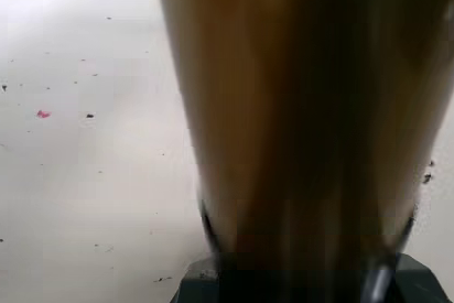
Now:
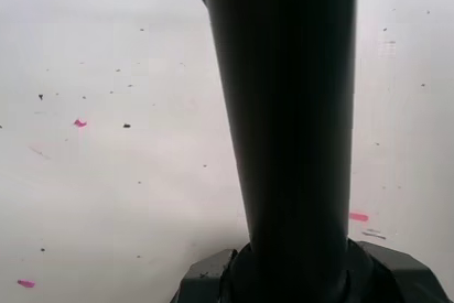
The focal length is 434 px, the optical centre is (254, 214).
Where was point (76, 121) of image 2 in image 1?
[39, 112]
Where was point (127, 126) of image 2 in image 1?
[90, 116]
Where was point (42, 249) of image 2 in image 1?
[0, 239]
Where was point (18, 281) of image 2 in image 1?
out of view
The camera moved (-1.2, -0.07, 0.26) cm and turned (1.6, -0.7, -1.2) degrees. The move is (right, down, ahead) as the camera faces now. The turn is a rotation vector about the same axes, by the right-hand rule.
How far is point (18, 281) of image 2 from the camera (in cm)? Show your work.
Match in image 1: out of view, so can't triangulate
Depth ≈ 10.7 cm
